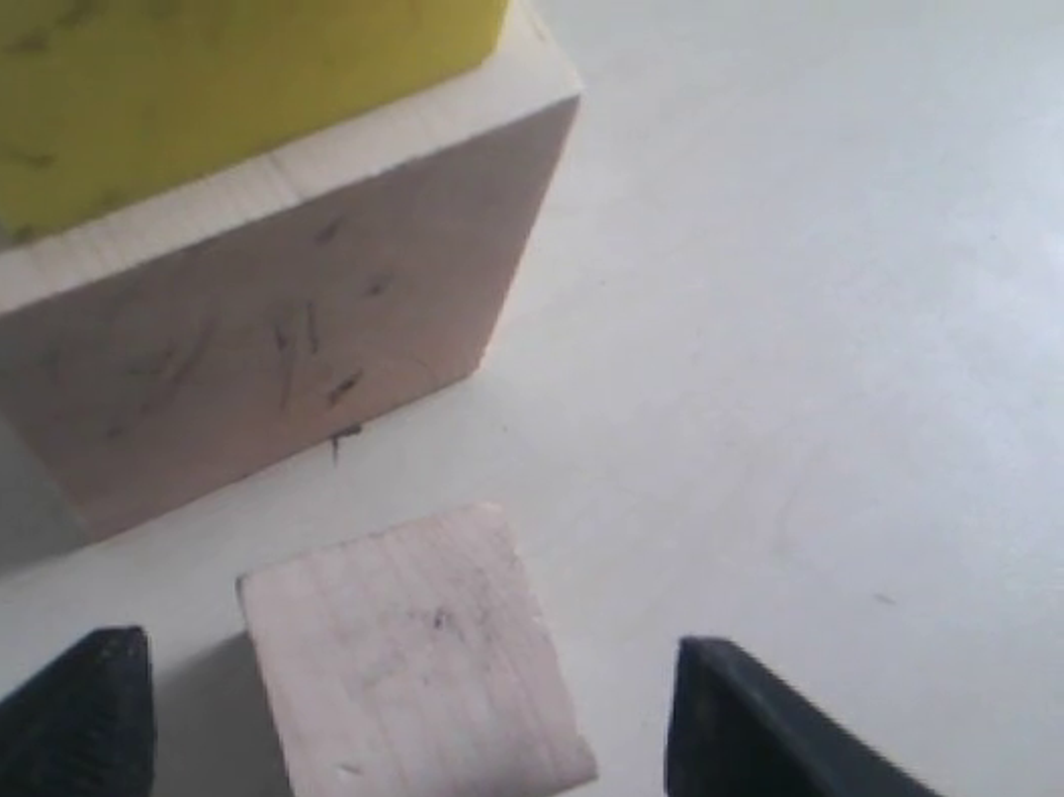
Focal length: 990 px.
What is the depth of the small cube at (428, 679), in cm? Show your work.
Physical span ≈ 3.7 cm
Edges: (279, 731), (548, 638)
Apparent span = √((548 − 279)² + (731 − 638)²) = 285 px
Depth = focal length × physical span / apparent span = 990 × 3.7 / 285 = 12.9 cm
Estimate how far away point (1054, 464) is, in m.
0.197
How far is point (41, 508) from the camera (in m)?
0.174
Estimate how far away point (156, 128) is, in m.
0.099
